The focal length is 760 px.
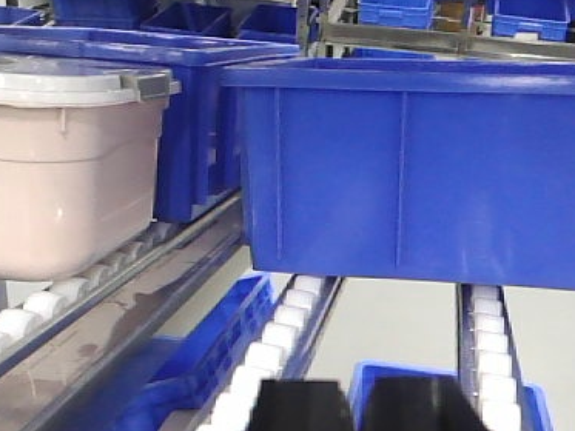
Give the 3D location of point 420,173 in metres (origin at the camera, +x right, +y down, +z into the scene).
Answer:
(0.103, -0.033, 0.588)

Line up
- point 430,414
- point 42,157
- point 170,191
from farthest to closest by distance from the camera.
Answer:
1. point 170,191
2. point 42,157
3. point 430,414

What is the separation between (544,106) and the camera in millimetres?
553

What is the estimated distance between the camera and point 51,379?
407 millimetres

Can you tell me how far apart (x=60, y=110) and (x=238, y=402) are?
0.748 feet

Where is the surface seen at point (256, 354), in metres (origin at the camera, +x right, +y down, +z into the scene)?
(-0.020, 0.089, 0.490)

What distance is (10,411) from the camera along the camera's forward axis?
0.377 metres

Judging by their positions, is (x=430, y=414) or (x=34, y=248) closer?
(x=430, y=414)

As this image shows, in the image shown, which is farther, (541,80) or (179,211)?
(179,211)

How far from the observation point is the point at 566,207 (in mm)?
576

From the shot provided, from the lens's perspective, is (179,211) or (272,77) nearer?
(272,77)

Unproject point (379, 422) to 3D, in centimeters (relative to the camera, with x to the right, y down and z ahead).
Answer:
(1.2, 2.8, 10.1)

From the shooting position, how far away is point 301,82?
579mm

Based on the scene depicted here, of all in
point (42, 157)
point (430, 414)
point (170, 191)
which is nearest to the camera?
point (430, 414)

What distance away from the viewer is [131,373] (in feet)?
1.506

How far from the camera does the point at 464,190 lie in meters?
0.587

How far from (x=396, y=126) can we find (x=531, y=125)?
10.0 centimetres

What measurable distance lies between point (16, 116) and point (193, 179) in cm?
24.9

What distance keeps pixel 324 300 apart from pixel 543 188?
0.635 feet

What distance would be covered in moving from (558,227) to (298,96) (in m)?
0.226

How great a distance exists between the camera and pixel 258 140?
60.6 cm

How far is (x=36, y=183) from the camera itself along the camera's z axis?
53.6cm

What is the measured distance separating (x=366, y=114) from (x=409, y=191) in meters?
0.070
